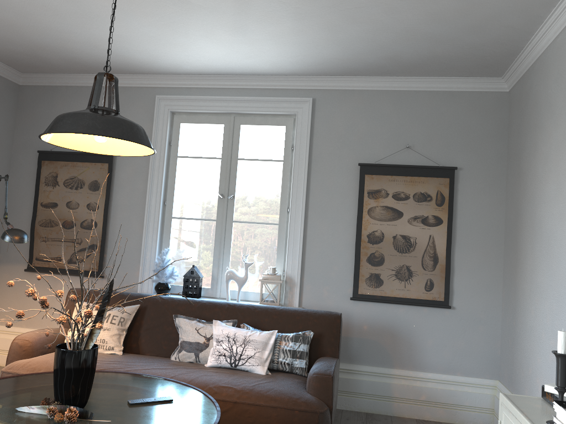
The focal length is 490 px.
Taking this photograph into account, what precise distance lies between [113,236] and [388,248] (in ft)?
8.00

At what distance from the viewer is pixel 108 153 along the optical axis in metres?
2.48

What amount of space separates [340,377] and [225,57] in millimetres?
2733

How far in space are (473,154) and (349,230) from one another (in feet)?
3.86

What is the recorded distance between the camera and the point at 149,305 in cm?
370

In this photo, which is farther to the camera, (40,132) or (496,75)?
(40,132)

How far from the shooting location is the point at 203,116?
175 inches

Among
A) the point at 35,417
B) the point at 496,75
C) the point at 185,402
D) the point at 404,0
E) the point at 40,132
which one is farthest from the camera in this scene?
the point at 40,132

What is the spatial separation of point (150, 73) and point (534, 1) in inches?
122

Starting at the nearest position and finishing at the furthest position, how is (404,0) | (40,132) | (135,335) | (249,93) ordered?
(404,0)
(135,335)
(249,93)
(40,132)

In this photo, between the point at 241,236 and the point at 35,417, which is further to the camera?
the point at 241,236

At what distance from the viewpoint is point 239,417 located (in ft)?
9.08

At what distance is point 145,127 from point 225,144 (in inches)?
30.7

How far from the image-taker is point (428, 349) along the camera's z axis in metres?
3.91

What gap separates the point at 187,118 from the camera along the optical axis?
176 inches

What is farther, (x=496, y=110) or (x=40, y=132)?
(x=40, y=132)

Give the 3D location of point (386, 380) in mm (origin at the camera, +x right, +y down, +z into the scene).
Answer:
(827, 1369, 3913)

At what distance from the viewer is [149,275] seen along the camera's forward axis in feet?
14.2

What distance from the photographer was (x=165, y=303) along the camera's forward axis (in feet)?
12.1

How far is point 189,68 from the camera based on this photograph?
166 inches

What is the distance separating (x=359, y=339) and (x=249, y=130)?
79.6 inches

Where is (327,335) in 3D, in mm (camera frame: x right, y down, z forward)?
(312, 888, 3434)

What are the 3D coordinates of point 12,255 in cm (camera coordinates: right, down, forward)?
(-254, 44, 460)
